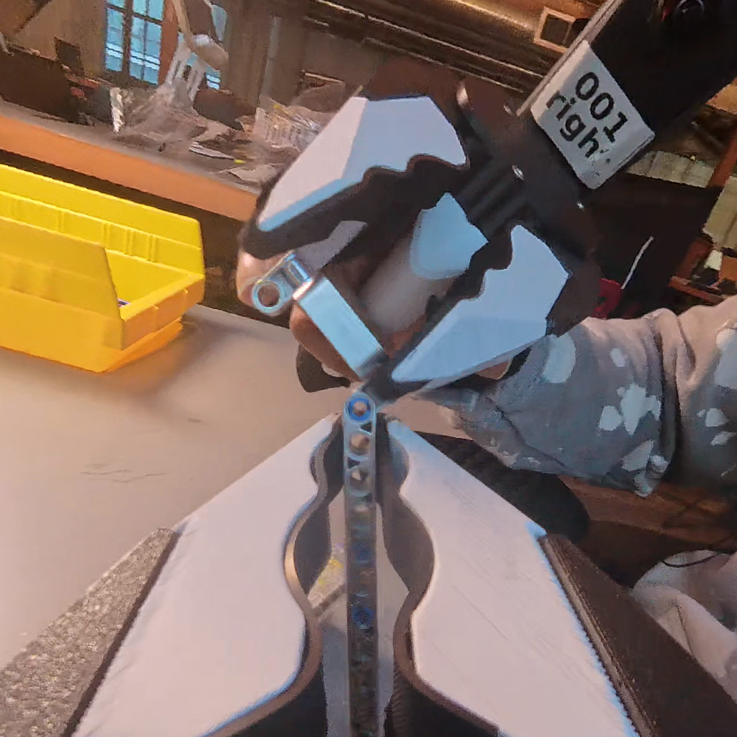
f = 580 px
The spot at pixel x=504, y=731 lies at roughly 2.3 inches from the camera.
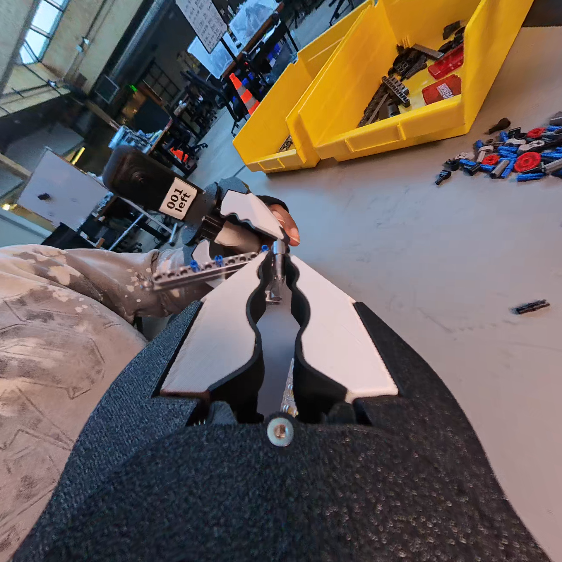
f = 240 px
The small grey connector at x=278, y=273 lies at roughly 5.5 inches from the camera.
